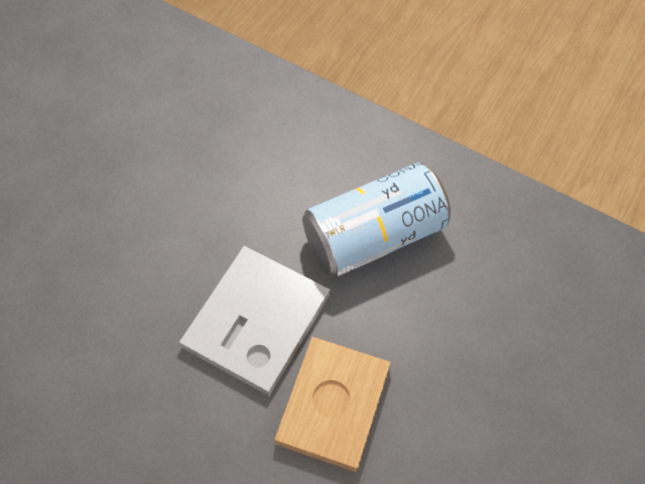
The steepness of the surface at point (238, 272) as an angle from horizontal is 0 deg.
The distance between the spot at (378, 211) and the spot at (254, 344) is 16 centimeters.
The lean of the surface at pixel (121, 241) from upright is 90 deg.
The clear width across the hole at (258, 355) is 2 centimeters.
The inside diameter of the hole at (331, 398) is 3 centimeters.
